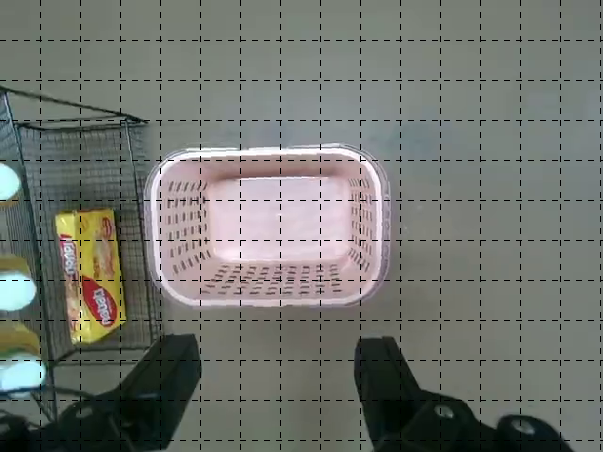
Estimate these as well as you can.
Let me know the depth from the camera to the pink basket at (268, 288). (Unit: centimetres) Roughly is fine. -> 51 centimetres
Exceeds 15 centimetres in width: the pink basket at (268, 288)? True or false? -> true
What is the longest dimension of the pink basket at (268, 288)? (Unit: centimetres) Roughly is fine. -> 30 centimetres
